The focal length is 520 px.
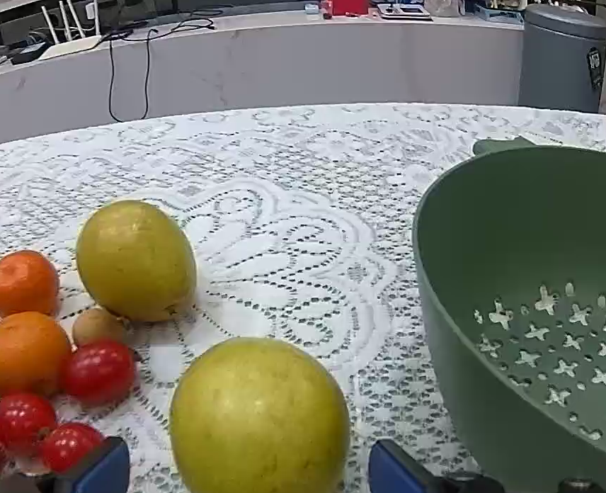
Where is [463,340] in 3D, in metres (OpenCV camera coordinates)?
(0.044, 0.025, 0.140)

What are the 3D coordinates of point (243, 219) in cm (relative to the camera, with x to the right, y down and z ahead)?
(-4.0, -1.8, 35.9)

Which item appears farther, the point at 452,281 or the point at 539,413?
the point at 452,281

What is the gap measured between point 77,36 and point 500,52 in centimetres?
136.0

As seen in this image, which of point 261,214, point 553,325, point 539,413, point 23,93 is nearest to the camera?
point 539,413

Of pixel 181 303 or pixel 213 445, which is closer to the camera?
pixel 213 445

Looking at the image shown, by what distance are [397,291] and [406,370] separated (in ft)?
0.186

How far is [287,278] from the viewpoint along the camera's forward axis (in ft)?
0.996

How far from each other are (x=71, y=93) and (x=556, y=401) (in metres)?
1.657

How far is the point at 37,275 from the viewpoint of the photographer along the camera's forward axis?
271 millimetres

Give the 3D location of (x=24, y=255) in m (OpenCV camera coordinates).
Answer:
(-0.159, 0.001, 0.276)

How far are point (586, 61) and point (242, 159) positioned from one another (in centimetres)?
121.2

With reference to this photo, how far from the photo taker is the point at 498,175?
0.783 ft

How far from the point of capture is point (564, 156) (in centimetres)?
24.5

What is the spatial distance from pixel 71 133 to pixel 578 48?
4.129 feet

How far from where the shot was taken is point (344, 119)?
0.503 metres

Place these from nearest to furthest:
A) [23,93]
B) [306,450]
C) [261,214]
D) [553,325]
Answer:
[306,450]
[553,325]
[261,214]
[23,93]

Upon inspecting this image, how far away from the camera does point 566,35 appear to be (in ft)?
3.951

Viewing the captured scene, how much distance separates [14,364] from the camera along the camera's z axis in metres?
0.213

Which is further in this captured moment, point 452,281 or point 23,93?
point 23,93

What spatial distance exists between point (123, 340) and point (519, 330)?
0.203 m

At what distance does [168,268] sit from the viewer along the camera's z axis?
252 mm

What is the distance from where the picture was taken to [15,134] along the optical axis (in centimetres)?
159.6
